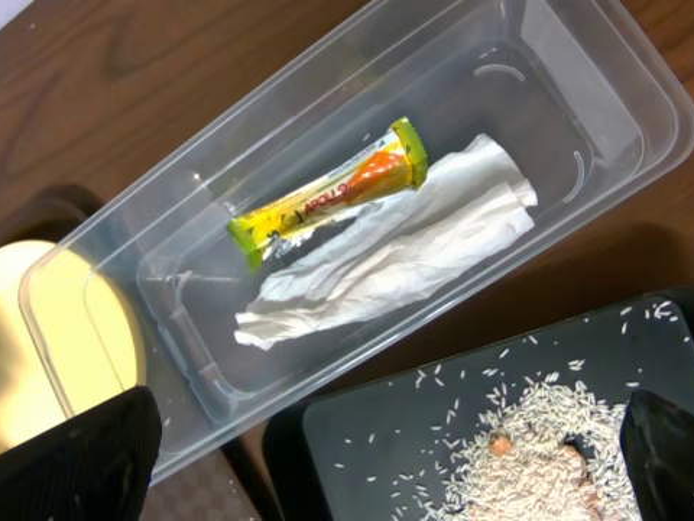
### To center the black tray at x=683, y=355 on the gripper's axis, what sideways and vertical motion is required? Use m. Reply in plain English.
Move 0.171 m to the right and 0.091 m down.

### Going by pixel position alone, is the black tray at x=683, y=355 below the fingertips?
No.

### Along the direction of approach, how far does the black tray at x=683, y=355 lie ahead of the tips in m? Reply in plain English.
0.151 m.

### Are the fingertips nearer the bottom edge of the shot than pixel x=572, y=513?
No.

